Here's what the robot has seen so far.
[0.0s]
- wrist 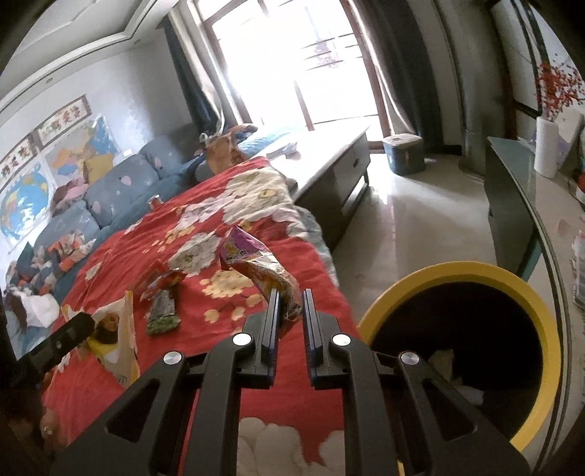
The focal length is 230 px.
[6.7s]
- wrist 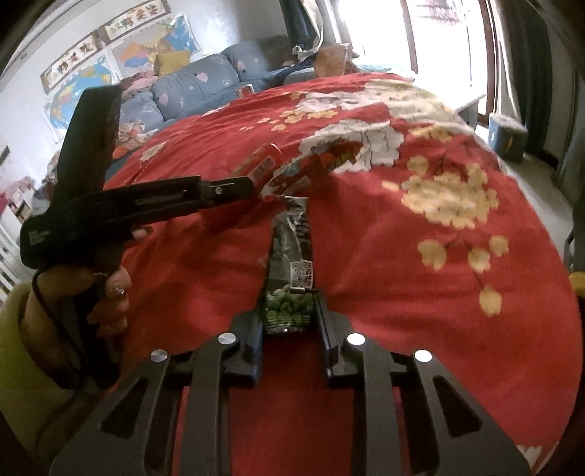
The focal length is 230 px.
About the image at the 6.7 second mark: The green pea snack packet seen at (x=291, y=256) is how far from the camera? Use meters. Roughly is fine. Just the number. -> 0.1
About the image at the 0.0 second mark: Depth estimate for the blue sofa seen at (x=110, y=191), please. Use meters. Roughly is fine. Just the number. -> 1.9
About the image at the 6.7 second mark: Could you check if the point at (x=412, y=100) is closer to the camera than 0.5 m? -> Yes.
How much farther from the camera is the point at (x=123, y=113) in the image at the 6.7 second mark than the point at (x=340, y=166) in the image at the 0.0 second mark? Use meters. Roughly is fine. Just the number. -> 0.5
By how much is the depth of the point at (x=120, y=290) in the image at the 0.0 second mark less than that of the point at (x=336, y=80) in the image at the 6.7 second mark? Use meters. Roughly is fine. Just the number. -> 0.1
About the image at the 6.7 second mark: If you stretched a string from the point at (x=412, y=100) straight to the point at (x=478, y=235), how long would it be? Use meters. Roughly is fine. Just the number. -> 0.3
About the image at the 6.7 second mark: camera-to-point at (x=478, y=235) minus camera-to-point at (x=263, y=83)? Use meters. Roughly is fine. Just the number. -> -1.6
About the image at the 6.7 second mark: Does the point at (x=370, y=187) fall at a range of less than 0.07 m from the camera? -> No.
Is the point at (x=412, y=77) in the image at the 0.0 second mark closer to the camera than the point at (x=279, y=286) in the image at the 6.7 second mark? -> No.
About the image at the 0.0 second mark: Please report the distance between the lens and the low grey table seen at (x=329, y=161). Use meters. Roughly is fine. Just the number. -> 0.9
